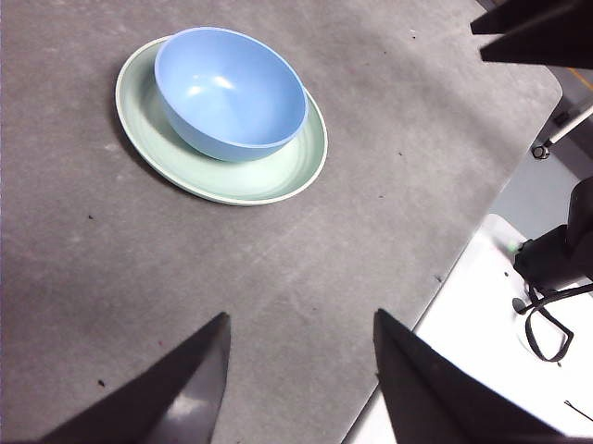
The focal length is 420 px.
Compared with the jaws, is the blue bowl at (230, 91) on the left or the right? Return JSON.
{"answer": "left"}
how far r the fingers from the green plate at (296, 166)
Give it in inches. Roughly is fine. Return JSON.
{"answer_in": 12}
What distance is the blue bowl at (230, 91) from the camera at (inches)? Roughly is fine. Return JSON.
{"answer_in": 17}
